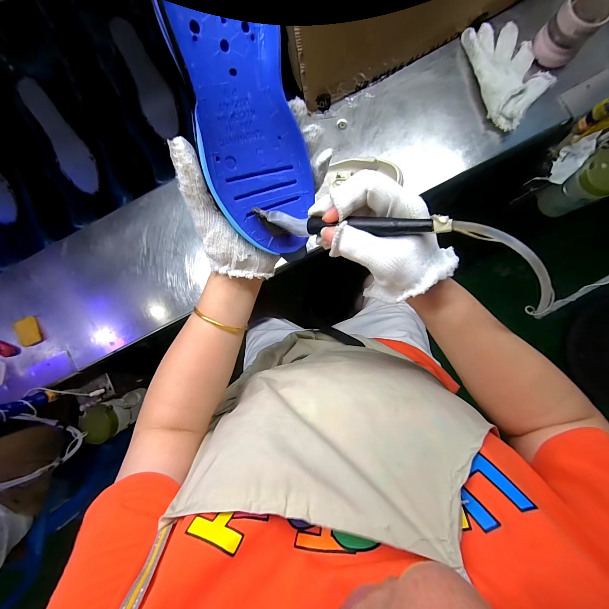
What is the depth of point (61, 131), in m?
0.524
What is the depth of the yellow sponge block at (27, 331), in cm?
51.4
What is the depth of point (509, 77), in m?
0.435
